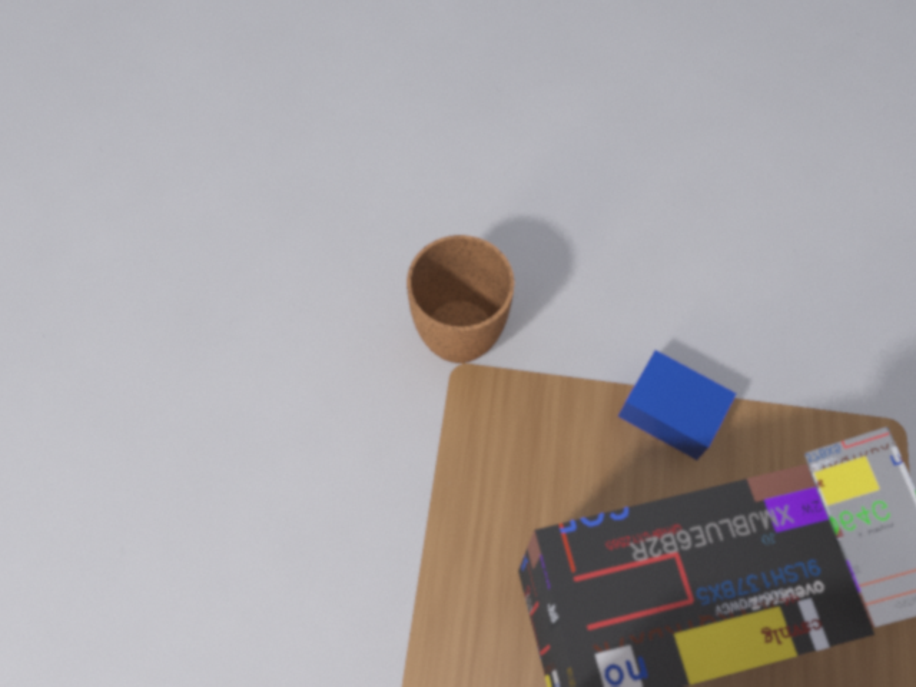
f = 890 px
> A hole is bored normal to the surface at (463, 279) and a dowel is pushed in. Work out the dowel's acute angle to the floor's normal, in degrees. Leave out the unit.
80
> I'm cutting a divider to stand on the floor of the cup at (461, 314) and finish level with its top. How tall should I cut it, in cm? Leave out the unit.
5
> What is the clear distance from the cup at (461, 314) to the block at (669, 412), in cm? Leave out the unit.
6
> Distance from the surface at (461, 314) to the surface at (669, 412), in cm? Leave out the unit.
11
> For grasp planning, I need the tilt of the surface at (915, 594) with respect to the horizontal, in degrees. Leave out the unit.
24
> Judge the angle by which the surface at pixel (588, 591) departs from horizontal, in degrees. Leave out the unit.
0
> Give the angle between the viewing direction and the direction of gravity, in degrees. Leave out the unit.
24
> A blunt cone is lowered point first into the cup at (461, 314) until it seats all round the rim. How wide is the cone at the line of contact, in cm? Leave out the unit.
4
